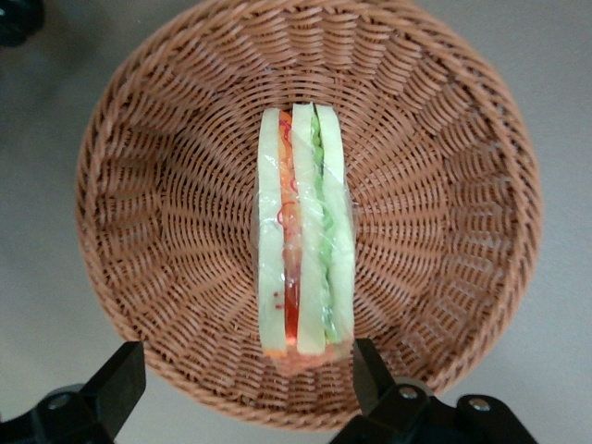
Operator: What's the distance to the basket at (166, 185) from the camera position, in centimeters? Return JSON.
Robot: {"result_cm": 27}
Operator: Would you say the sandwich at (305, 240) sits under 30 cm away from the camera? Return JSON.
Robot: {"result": true}
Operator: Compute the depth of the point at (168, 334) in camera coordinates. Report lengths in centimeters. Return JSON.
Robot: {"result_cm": 27}
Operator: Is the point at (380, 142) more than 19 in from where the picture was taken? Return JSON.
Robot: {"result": false}
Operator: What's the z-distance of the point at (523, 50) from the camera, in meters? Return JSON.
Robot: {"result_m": 0.24}
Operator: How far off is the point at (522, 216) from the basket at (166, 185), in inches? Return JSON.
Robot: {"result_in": 9}
